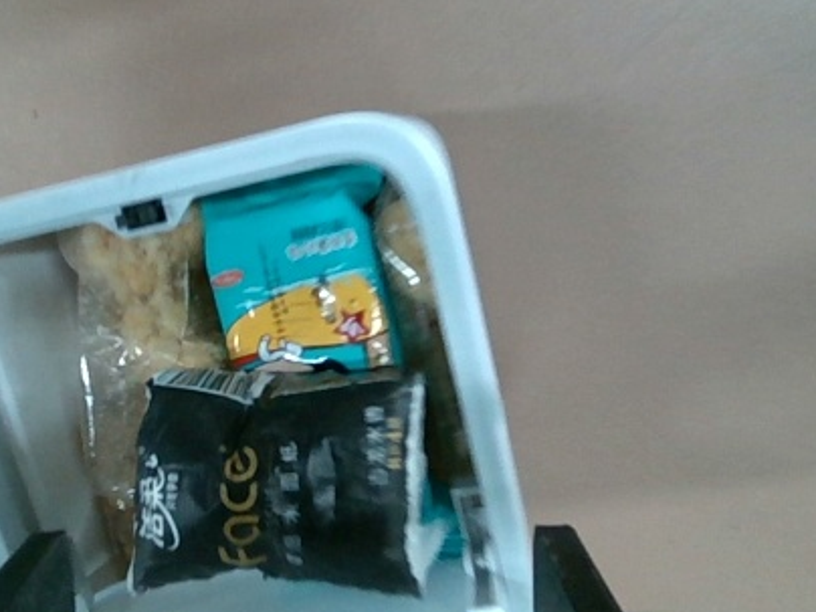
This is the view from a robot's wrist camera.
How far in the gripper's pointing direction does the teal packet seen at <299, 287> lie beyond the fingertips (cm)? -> I'd say 5.2 centimeters.
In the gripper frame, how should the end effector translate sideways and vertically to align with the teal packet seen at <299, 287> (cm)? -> You'd move 0.4 centimeters to the left and 4.6 centimeters up.
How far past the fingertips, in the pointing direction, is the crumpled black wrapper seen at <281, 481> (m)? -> Approximately 0.030 meters.
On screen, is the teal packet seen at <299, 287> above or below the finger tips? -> In the picture, the teal packet seen at <299, 287> is above the finger tips.
